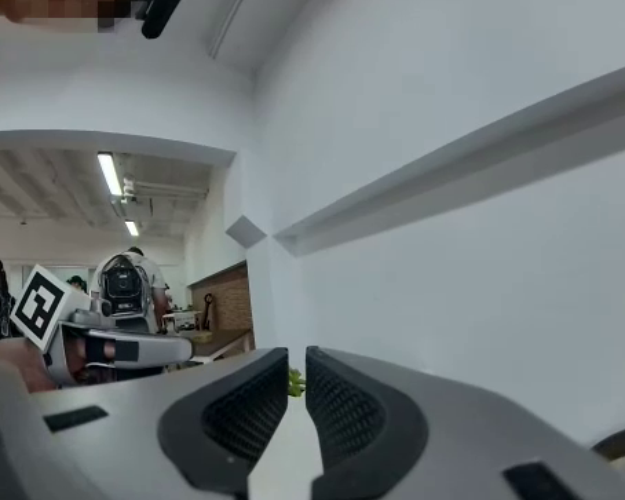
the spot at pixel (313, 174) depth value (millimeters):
974
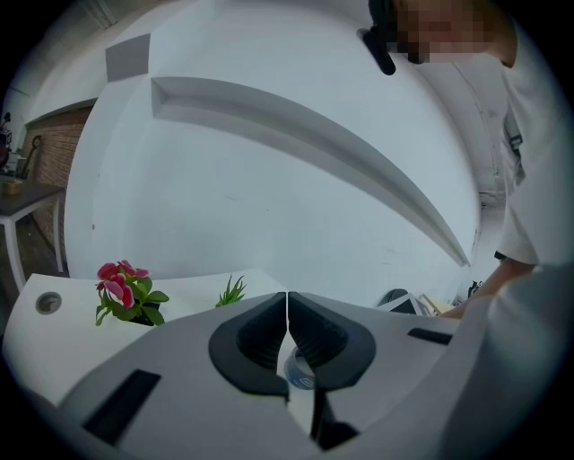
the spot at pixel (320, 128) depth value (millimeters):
521
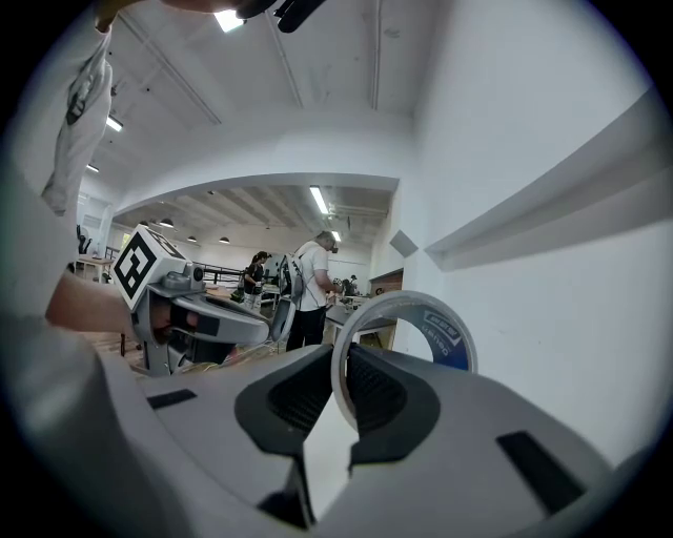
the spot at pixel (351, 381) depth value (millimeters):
94
